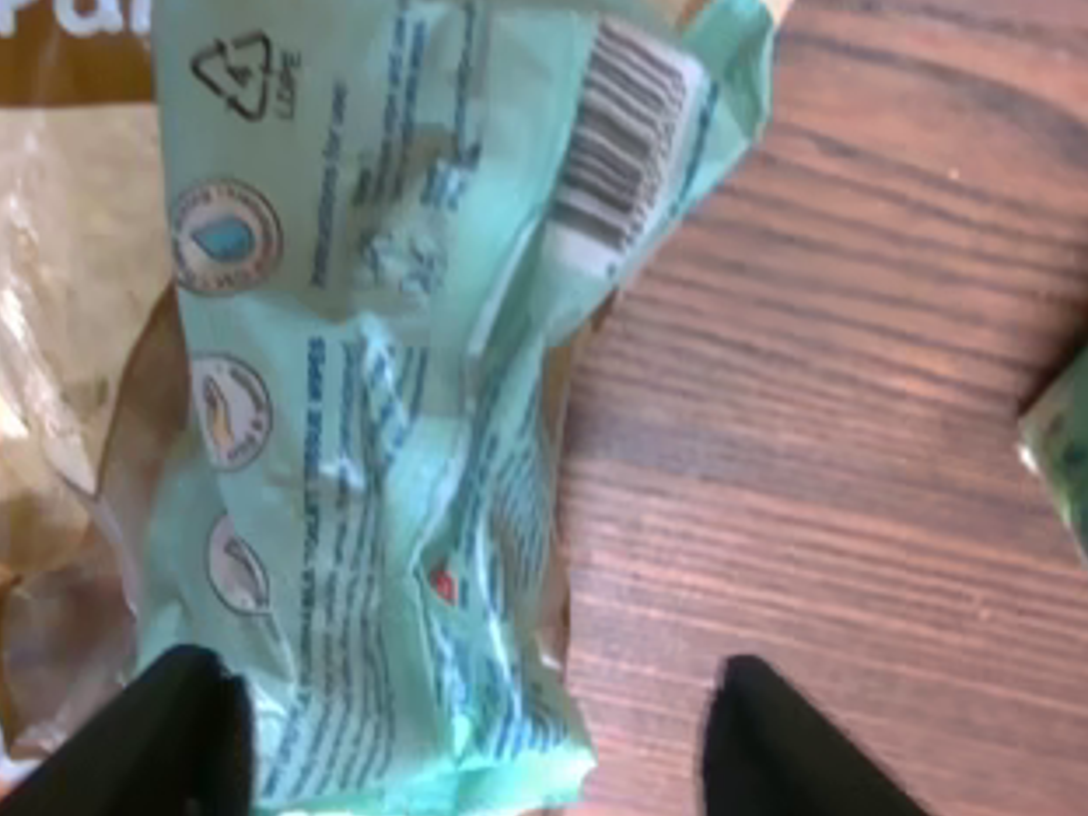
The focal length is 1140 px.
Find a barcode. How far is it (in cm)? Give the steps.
Position in the image: (641, 78)
Edge pixels: (581, 262), (657, 40)
Apparent size = sqrt((657 - 581)**2 + (262 - 40)**2) = 235 px
Actual size ~ 2.6 cm
Depth = focal length * actual size / apparent size = 1140 * 2.6 / 235 = 12.6 cm
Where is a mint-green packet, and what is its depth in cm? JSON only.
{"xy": [453, 131], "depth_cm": 12.1}
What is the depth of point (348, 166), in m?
0.120
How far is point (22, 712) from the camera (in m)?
0.183
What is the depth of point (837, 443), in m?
0.191
